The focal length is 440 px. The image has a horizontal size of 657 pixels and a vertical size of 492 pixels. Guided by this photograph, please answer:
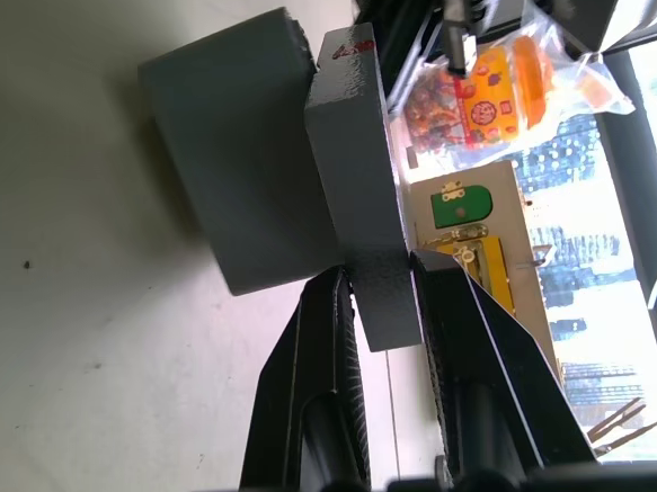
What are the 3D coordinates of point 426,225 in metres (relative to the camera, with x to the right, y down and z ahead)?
(0.110, -0.023, 0.503)

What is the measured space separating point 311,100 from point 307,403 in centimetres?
5.5

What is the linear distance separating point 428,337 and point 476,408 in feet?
0.056

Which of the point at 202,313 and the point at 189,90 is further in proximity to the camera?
the point at 202,313

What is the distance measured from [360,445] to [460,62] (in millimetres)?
193

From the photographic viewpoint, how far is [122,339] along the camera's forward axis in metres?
0.112

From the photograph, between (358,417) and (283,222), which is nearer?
(358,417)

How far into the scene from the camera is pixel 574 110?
542mm

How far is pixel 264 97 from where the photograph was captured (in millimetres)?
112

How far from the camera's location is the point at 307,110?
0.083m

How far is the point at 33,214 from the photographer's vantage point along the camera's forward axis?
0.092 m

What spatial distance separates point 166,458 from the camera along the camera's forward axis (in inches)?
4.75

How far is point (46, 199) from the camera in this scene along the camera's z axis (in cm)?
9.6

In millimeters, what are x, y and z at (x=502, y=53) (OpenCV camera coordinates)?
(212, -235, 539)

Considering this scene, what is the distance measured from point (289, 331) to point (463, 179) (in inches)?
18.10

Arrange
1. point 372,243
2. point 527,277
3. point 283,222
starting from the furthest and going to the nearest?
point 527,277 > point 283,222 > point 372,243

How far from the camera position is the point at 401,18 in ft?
0.525

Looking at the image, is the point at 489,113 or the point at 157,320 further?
the point at 489,113

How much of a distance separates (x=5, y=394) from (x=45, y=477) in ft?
0.066

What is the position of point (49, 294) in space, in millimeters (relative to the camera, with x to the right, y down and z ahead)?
(-61, 11, 94)

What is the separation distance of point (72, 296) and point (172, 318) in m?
0.035

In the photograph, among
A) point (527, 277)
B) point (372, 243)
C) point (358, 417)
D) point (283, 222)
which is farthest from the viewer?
point (527, 277)

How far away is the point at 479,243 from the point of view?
1.542ft
